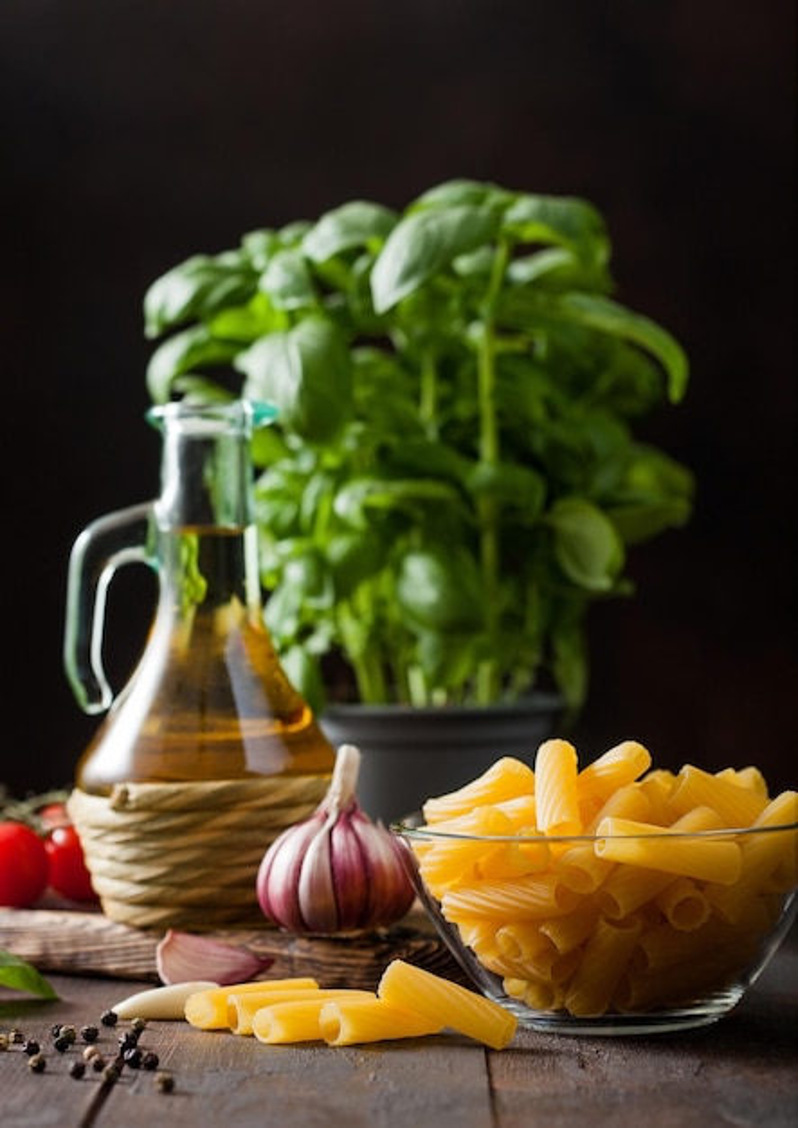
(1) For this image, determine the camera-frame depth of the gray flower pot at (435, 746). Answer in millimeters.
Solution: I'd estimate 1109 millimeters.
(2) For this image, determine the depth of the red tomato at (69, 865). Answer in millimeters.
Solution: I'd estimate 1036 millimeters.
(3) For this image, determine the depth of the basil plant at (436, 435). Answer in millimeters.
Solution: I'd estimate 1166 millimeters.
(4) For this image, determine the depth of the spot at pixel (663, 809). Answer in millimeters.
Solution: I'd estimate 823 millimeters.
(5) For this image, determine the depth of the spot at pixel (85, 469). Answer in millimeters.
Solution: I'd estimate 1323 millimeters.
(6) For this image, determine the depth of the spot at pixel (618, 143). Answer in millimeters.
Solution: I'd estimate 1315 millimeters.
